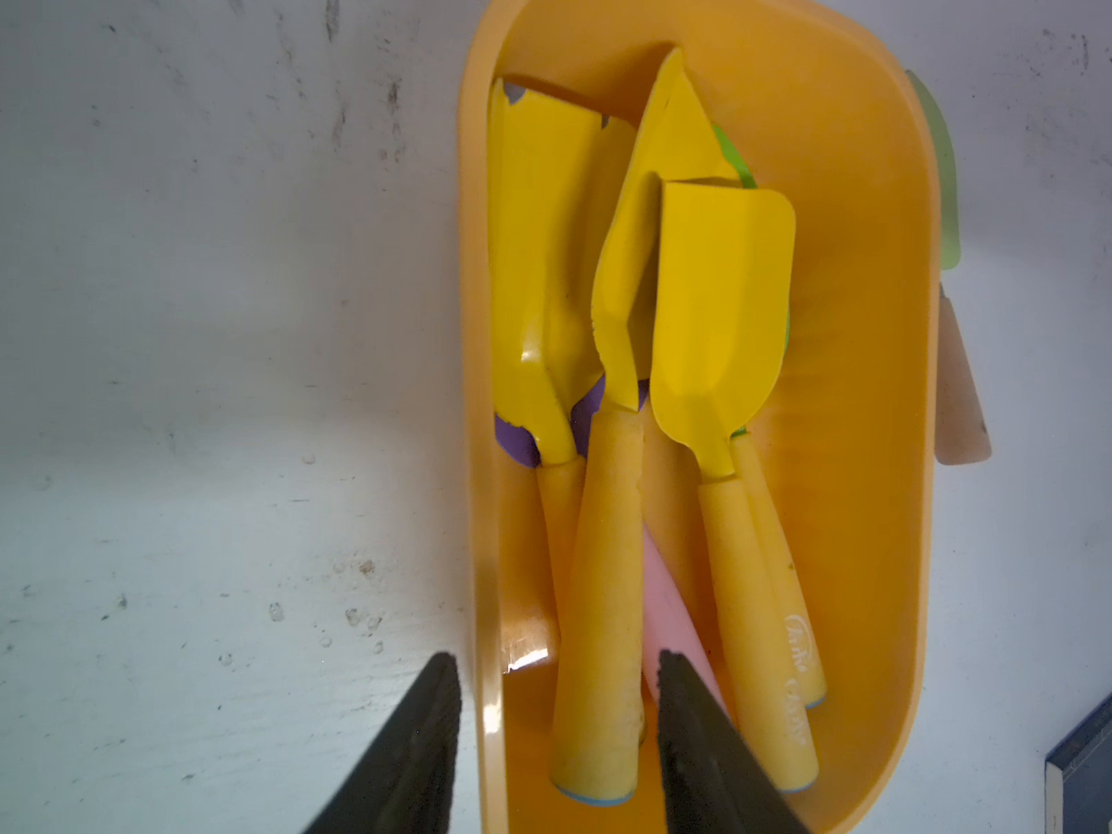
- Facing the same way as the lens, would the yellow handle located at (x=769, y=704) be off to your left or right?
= right
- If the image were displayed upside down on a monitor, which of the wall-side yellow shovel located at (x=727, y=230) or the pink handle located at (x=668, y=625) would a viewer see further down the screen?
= the wall-side yellow shovel
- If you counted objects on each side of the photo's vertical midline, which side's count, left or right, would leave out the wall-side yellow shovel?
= left
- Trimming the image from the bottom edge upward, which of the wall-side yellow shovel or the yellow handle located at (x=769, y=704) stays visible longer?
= the wall-side yellow shovel
